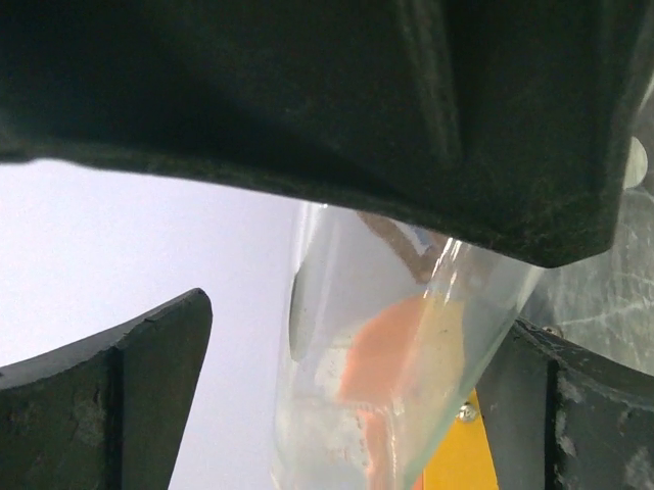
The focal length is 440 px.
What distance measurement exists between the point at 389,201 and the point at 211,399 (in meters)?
0.600

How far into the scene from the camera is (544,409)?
0.275 feet

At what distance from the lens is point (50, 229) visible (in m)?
0.589

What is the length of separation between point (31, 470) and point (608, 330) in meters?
0.472

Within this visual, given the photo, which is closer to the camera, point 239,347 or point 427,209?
point 427,209

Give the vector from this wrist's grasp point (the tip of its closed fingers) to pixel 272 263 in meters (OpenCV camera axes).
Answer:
(-0.079, 0.008, 0.479)

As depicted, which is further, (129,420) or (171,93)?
(129,420)

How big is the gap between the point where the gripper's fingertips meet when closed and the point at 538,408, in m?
0.075

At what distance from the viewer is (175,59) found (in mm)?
46

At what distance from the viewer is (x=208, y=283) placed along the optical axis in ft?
2.011

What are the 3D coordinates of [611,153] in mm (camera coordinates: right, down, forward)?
(40, -13, 60)

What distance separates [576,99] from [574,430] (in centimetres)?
5.5

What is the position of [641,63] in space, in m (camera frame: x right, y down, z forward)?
(0.038, -0.022, 0.050)

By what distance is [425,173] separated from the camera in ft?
0.195

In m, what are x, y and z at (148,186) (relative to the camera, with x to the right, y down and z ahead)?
(-0.240, -0.079, 0.613)

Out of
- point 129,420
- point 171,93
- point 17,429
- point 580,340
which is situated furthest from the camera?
point 580,340

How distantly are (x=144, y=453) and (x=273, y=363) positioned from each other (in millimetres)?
522

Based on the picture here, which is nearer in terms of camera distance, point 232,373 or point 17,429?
point 17,429

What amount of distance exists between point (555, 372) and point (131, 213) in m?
0.611

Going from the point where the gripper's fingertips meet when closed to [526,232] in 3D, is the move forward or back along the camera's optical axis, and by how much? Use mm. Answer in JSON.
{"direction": "back", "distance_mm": 80}

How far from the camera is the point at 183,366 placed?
5.06 inches

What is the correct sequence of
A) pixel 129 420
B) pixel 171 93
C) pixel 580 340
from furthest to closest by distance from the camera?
pixel 580 340
pixel 129 420
pixel 171 93

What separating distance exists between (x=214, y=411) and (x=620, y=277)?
0.511 m

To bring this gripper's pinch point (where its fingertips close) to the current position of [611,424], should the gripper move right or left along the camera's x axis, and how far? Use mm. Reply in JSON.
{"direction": "right", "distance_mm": 38}

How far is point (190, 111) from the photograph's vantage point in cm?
4.8

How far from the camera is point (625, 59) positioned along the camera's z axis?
1.96 inches

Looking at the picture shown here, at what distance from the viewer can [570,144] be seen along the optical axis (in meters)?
0.059
